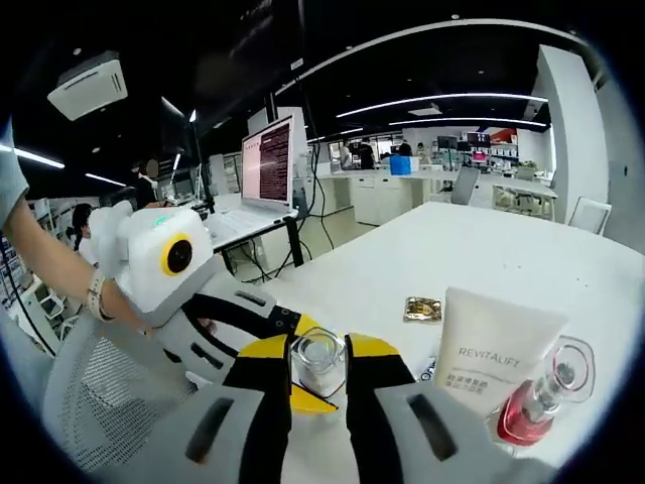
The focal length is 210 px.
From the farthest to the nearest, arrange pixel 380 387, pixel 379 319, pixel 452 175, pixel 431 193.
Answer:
pixel 431 193
pixel 452 175
pixel 379 319
pixel 380 387

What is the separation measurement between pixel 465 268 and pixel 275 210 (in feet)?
1.573

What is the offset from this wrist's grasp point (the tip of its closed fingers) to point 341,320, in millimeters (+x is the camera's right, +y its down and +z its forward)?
(23, 71, 198)

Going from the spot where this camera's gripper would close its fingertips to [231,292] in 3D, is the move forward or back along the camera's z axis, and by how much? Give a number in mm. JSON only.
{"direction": "forward", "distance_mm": 27}

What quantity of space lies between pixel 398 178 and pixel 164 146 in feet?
7.881

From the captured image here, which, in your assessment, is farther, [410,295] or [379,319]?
[410,295]

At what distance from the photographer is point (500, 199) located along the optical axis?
3012 millimetres

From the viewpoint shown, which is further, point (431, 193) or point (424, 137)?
point (424, 137)

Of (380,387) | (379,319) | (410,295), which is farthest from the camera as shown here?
(410,295)

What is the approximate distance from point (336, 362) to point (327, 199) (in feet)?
12.209

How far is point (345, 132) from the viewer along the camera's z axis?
4.922 m

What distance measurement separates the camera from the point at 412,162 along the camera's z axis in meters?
2.609

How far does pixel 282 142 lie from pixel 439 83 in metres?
4.361

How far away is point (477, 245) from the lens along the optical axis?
1.550ft

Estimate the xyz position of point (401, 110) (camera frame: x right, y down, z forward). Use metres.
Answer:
(2.125, -3.426, 4.480)

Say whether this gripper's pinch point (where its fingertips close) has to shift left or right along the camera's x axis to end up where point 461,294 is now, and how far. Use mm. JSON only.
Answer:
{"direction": "right", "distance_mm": 44}

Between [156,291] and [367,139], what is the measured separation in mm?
5580

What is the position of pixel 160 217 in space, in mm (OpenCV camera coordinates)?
(-99, -15, 104)

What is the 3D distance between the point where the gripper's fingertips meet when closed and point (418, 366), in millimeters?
172

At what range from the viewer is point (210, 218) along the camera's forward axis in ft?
2.015

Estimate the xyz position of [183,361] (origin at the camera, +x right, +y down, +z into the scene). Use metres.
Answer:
(-0.086, 0.076, 0.098)

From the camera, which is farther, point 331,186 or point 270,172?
point 331,186

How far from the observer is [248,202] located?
670 mm

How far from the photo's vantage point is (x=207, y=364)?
0.103m

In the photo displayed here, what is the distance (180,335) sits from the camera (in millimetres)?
110

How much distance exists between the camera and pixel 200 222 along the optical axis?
12.8cm

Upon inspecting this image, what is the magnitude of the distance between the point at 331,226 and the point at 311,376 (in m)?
3.185
